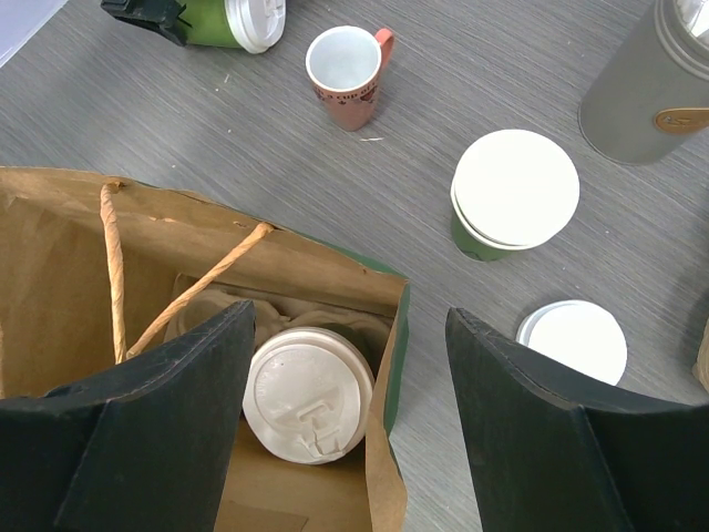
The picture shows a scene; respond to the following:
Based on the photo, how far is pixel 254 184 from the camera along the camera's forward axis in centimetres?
46.7

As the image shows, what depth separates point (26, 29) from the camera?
0.55 meters

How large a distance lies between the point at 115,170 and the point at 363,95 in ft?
0.97

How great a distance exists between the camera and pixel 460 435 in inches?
15.66

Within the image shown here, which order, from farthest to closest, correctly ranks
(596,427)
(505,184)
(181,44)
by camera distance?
(181,44)
(505,184)
(596,427)

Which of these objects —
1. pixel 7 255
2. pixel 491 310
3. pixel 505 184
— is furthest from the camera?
pixel 491 310

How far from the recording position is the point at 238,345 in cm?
13.1

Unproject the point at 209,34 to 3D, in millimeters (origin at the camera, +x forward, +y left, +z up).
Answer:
(451, 153, 242)

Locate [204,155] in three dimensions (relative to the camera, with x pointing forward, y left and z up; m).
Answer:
(0.479, 0.168, 0.121)

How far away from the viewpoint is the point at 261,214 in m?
0.46

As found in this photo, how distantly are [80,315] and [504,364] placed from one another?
271 mm

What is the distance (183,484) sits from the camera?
3.57 inches

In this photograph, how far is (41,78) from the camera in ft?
1.70

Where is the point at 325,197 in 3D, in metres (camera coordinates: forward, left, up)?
(0.457, 0.033, 0.071)

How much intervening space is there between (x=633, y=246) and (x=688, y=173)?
9.8 centimetres

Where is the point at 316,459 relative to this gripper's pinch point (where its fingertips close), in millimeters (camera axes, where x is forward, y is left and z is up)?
(123, 22, -104)

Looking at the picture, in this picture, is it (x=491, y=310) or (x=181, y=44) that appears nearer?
(x=491, y=310)

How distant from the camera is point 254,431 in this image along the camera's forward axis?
28.4cm

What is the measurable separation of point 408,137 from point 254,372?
0.30 meters

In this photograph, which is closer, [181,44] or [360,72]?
[360,72]

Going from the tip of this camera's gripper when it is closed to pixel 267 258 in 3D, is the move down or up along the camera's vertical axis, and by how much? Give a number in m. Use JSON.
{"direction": "up", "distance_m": 0.022}

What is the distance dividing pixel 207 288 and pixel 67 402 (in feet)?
1.15

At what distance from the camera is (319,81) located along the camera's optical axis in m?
0.40

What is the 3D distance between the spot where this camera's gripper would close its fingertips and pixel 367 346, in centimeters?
24.1

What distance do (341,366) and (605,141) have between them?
35.1 cm

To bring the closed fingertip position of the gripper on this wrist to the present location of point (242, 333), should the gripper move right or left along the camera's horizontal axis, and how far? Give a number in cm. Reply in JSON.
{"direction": "left", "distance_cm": 3.3}

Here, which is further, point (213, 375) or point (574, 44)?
point (574, 44)
